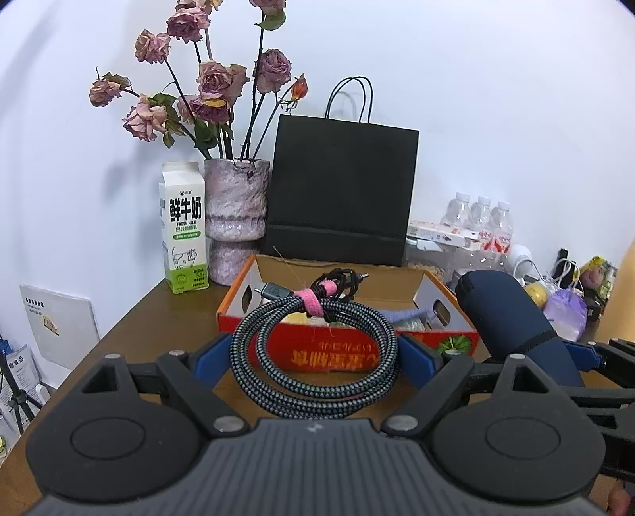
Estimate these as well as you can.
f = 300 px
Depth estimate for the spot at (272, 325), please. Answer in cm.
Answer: 15.5 cm
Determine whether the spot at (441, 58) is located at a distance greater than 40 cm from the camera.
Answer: Yes
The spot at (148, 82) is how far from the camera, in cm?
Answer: 51.2 cm
